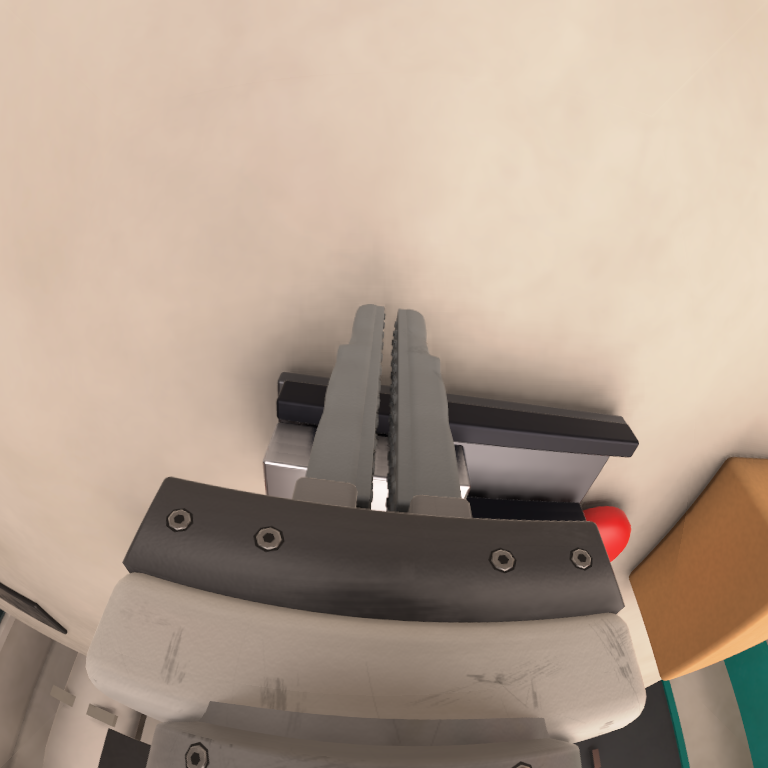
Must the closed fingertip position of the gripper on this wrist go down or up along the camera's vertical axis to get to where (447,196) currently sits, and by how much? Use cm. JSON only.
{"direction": "up", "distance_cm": 5.5}

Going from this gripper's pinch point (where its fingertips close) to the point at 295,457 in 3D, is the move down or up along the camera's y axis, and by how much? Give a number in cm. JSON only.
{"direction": "down", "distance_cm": 5.6}

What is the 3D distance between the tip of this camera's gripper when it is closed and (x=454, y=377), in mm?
57

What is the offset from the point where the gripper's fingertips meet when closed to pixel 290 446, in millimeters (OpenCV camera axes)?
(-43, 52, 2)

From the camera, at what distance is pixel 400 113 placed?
0.136 m

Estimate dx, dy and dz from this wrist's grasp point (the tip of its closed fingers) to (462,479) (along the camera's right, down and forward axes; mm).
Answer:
(32, 66, -1)

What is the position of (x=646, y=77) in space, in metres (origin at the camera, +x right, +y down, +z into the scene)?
(0.119, -0.139, 0.113)

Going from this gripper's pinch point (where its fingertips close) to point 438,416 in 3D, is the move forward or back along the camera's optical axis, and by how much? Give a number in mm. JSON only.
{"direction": "back", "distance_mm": 62}

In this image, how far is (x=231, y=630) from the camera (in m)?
0.042

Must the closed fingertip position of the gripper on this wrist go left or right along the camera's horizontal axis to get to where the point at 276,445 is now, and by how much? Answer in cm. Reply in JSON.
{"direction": "left", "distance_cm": 4.9}

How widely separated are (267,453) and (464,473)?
8.6cm

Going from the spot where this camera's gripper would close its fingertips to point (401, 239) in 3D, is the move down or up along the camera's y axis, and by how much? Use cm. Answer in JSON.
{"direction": "up", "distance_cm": 3.9}

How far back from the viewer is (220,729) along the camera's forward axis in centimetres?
2.8

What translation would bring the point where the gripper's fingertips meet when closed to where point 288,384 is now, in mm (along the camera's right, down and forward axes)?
(-47, 25, 18)

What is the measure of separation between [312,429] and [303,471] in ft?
0.081

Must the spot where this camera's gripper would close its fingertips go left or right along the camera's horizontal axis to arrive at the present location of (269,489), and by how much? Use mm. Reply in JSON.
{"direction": "left", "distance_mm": 53}

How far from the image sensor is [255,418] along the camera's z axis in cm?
22.6

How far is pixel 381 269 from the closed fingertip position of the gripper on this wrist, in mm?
29

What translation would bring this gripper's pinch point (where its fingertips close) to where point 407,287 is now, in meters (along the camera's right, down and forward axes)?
(0.009, -0.020, 0.013)
